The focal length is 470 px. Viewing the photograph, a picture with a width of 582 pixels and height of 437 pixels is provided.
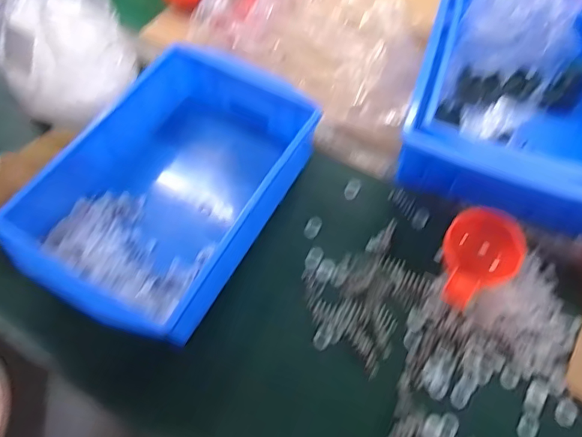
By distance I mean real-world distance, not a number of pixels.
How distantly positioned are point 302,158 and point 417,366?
0.696 feet

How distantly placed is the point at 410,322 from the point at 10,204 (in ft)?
1.114

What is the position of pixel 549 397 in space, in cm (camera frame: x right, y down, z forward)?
(20.8, 13.9, 39.4)

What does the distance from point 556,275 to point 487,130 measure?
6.25 inches

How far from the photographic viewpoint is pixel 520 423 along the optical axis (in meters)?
0.389

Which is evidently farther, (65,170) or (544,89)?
(544,89)

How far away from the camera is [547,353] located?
403mm

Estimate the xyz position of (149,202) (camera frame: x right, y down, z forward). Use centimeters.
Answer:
(-13.6, -1.9, 46.7)

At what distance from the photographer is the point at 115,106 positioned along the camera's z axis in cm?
43.2

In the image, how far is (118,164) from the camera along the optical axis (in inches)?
18.29

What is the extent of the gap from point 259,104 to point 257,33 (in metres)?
0.075

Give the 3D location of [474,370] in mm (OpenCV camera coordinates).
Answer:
(152, 121, 403)

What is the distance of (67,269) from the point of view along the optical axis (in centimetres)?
40.9

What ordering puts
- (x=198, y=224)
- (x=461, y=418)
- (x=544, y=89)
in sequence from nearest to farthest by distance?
(x=461, y=418) < (x=198, y=224) < (x=544, y=89)

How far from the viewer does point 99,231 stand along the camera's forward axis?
1.461 feet

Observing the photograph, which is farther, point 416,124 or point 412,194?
point 412,194

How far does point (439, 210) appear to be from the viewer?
45.9cm

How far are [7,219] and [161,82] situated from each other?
18.2 centimetres

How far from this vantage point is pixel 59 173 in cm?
41.2

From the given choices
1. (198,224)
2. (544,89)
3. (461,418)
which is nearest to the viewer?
(461,418)

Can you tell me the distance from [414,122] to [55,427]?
0.476 meters

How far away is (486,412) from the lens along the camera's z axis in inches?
15.43

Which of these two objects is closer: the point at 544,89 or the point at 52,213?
the point at 52,213
